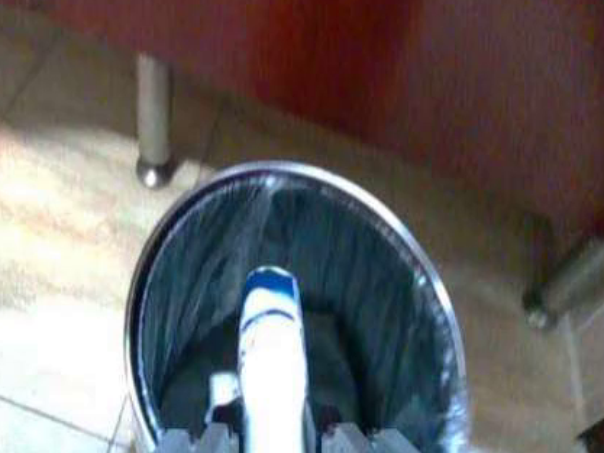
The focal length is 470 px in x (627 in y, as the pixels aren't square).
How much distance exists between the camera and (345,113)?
0.54 metres

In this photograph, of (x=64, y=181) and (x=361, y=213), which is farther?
(x=64, y=181)

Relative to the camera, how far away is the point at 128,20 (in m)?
0.52

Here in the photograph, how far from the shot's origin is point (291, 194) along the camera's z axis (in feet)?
1.42

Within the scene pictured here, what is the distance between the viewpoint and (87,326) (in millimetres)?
576

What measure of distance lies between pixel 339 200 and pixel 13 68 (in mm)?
632

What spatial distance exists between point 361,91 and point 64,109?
0.49m

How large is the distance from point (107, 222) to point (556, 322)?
687 millimetres

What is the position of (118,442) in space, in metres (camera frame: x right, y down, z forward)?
(-0.216, 0.190, 0.522)

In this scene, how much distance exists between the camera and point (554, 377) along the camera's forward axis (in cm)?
72.3

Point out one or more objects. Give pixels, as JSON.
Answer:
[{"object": "round dark trash bin", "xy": [162, 248]}, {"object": "white tube", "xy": [270, 346]}]

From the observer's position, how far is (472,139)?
21.18 inches

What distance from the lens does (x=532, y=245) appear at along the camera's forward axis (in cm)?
84.5

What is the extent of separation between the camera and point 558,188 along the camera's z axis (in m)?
0.56

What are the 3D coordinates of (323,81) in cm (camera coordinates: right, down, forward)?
(2.1, -11.7, 52.6)

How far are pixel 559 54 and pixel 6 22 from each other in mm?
834

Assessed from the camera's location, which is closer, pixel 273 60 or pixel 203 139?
pixel 273 60
